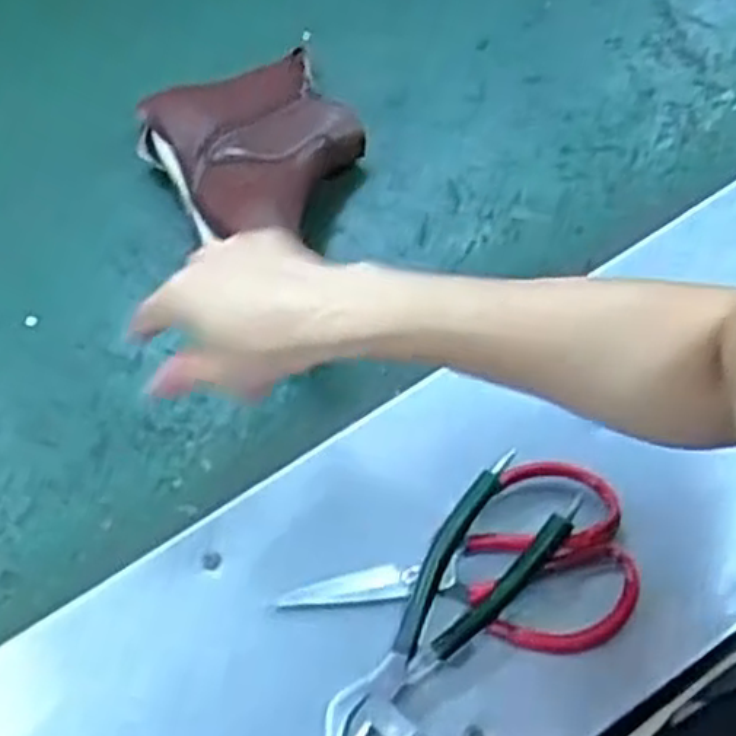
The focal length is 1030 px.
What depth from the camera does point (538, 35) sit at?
83.5 cm

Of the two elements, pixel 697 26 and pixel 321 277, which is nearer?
pixel 321 277

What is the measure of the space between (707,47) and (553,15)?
0.416 feet

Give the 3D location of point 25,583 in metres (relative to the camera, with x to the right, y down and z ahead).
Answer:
(-0.213, 0.135, 0.654)

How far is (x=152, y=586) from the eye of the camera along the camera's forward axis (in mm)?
608

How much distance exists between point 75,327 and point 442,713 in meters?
0.38

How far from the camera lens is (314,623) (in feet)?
1.94

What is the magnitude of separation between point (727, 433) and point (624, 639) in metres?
0.15

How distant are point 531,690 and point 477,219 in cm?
34.0

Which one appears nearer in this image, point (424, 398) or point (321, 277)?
point (321, 277)

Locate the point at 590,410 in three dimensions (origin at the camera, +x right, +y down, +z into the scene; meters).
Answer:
(0.109, 0.020, 0.499)

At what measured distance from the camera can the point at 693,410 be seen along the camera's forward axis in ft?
1.60

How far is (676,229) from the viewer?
694 millimetres

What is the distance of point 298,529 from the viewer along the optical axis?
61.9 cm

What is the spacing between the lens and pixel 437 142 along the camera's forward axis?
0.79 metres

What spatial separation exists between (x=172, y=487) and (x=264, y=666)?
0.14 metres

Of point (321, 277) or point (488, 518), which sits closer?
point (321, 277)

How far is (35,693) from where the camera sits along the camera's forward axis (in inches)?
22.90

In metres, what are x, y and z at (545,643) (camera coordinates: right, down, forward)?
(0.098, 0.152, 0.569)

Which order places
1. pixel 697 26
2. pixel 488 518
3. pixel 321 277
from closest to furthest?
1. pixel 321 277
2. pixel 488 518
3. pixel 697 26

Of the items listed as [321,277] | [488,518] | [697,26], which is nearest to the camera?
[321,277]

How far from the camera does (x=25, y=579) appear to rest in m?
0.66

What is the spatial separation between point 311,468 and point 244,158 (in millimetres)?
226
